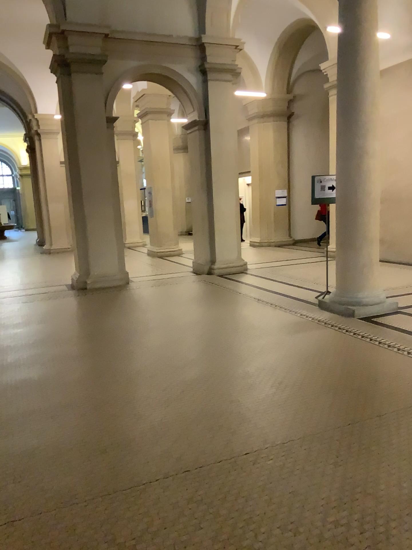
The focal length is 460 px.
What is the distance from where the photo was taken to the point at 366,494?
2340 mm

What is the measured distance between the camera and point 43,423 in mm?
3295

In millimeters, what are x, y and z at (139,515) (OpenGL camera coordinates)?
(-326, -1222, -2262)

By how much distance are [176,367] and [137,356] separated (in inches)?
20.2

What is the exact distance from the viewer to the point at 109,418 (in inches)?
130

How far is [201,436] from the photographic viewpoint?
9.82ft

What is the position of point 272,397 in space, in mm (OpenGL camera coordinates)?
(521, -991, -3520)

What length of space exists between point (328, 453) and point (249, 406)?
79 cm

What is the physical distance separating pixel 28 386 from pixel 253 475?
2286 mm

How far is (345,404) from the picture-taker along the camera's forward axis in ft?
11.0

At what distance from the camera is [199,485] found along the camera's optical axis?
2477 mm

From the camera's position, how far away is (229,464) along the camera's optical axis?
8.74 ft

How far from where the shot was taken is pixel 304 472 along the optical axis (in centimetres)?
255

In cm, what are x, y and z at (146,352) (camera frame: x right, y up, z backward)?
(-61, -85, -467)

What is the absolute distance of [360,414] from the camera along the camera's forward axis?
3.18 meters
